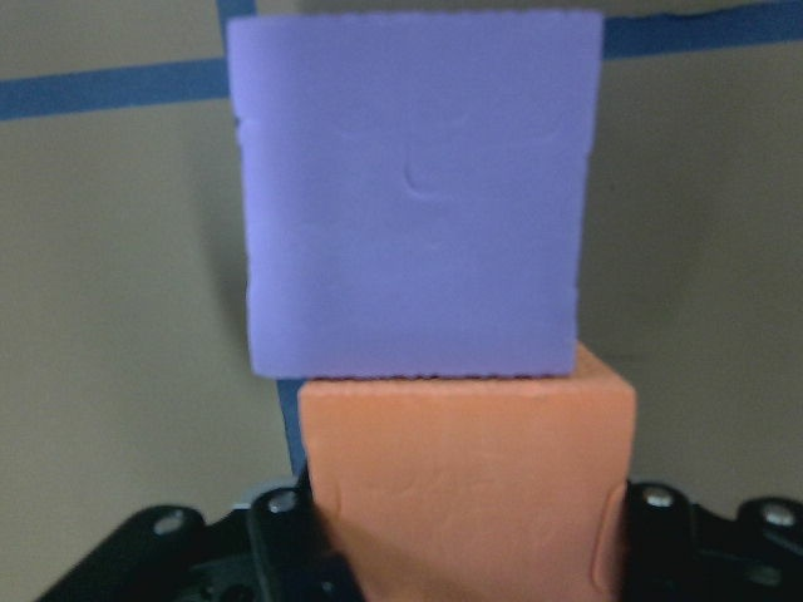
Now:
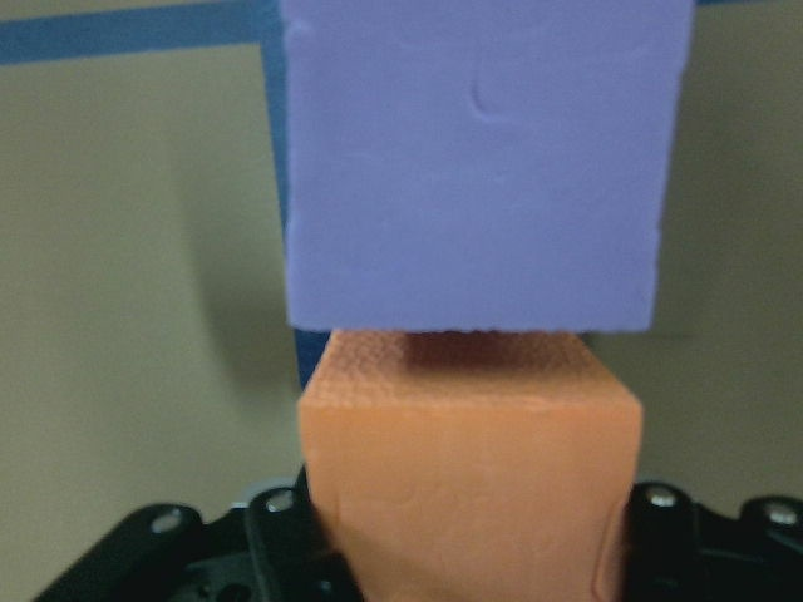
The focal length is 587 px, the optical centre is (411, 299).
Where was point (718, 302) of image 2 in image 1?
[665, 325]
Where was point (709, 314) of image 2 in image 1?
[657, 335]
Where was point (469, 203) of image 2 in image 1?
[408, 269]
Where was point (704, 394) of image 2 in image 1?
[656, 409]
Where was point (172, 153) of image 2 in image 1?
[154, 199]
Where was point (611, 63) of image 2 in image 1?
[526, 146]
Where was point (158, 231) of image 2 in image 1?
[144, 270]
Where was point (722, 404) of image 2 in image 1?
[672, 418]
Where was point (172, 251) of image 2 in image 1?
[157, 289]
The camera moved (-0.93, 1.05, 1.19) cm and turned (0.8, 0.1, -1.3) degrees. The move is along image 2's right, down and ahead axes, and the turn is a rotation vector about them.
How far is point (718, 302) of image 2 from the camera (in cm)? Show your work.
Match in image 1: (665, 325)
Lens distortion: small
Corrected for the turn = (665, 325) rotated by (-0.8, -0.1, 1.3) degrees = (663, 339)
Disparity in x = 663 − 718 = -55 px
Pixels from centre = 663 − 411 = 252 px
Depth = (focal length × move right − pixels from centre × move ahead) / disparity = (587 × (-0.93) − 252 × 1.19) / (-55) = (-545.91 − 299.88) / (-55) = -845.79 / (-55) = 15.4 cm
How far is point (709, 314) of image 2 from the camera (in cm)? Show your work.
Match in image 1: (657, 335)
Lens distortion: small
Corrected for the turn = (657, 335) rotated by (-0.8, -0.1, 1.3) degrees = (655, 349)
Disparity in x = 655 − 709 = -54 px
Pixels from centre = 655 − 411 = 244 px
Depth = (focal length × move right − pixels from centre × move ahead) / disparity = (587 × (-0.93) − 244 × 1.19) / (-54) = (-545.91 − 290.36) / (-54) = -836.27 / (-54) = 15.5 cm
